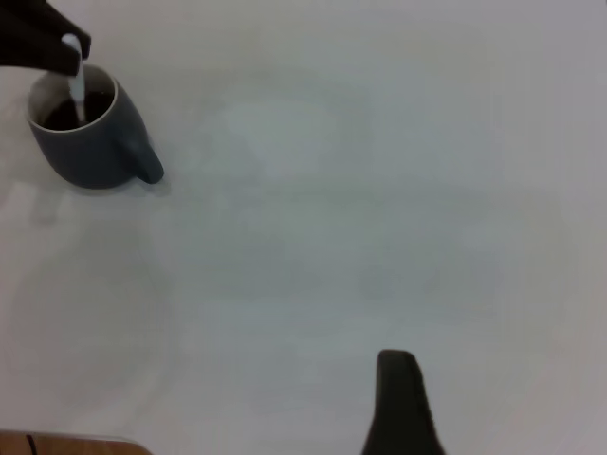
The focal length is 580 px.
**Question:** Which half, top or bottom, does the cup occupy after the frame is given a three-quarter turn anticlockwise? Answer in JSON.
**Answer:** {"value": "top"}

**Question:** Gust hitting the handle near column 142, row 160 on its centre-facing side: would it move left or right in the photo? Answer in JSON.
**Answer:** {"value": "left"}

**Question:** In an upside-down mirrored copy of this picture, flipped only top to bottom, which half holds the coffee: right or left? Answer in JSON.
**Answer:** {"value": "left"}

